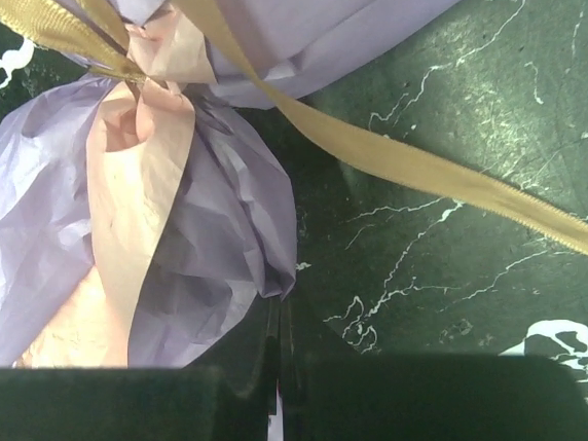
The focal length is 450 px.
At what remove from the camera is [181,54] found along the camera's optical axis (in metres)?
0.095

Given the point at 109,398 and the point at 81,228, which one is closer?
the point at 109,398

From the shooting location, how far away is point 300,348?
8.5cm

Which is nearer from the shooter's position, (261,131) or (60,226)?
(60,226)

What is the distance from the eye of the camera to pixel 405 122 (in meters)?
0.148

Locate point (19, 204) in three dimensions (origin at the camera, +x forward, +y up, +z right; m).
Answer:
(0.098, 0.004, -0.062)

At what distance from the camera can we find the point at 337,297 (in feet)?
0.555

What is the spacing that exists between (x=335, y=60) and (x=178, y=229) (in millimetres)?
66

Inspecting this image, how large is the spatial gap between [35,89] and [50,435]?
7.18 inches

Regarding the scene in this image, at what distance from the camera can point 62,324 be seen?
110mm

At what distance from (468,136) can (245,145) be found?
0.241 ft

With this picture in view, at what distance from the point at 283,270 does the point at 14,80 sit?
13.8cm

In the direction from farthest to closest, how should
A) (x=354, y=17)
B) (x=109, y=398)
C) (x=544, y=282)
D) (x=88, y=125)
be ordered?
(x=544, y=282), (x=354, y=17), (x=88, y=125), (x=109, y=398)

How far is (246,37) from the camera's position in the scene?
10.7 cm

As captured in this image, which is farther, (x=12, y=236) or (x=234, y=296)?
(x=234, y=296)

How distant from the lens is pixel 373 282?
16.4 centimetres

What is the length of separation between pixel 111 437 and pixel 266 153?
10.5cm

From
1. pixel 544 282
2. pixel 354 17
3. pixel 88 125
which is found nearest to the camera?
pixel 88 125

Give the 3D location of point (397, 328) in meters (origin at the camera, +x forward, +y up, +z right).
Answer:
(0.167, -0.041, 0.039)

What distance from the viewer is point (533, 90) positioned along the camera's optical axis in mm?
137

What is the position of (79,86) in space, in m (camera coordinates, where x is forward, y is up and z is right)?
(0.103, 0.031, -0.050)

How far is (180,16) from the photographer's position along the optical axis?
0.092 meters

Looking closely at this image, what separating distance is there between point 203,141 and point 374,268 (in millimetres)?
84
